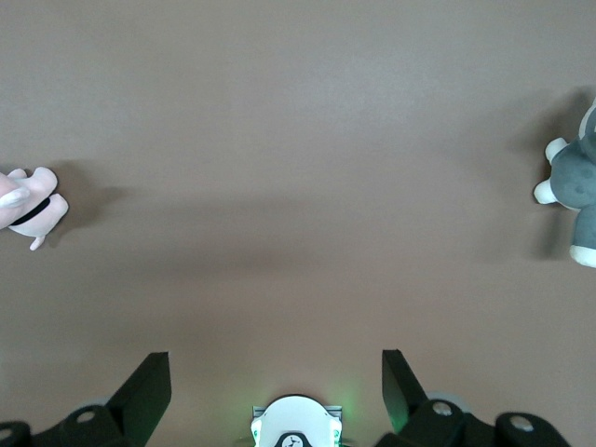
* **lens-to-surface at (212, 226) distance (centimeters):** 65.7
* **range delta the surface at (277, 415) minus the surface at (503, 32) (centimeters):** 14.0
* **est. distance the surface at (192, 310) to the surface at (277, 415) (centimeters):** 26.7
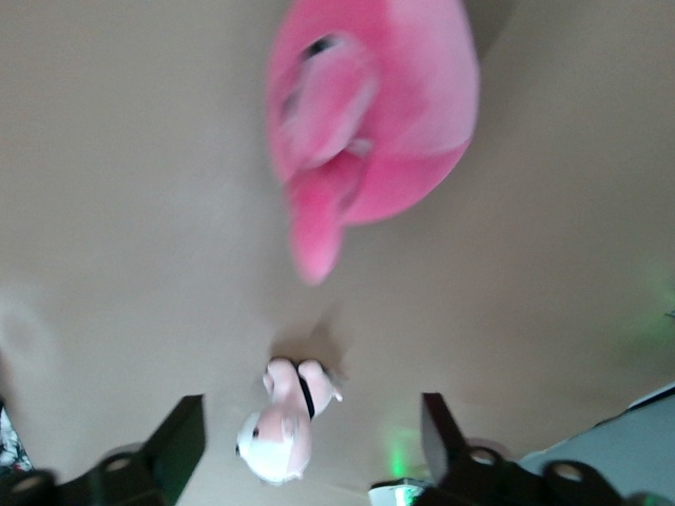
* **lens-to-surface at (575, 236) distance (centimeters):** 48.2
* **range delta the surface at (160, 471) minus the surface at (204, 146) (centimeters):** -28.2
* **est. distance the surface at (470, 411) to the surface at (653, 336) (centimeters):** 35.6
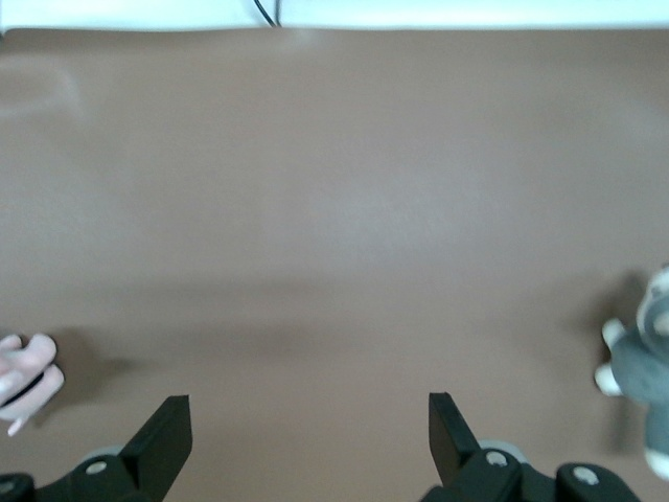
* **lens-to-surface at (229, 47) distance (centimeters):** 62.0
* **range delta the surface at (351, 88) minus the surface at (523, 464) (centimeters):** 51.9
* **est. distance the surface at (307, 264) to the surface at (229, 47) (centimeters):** 35.6
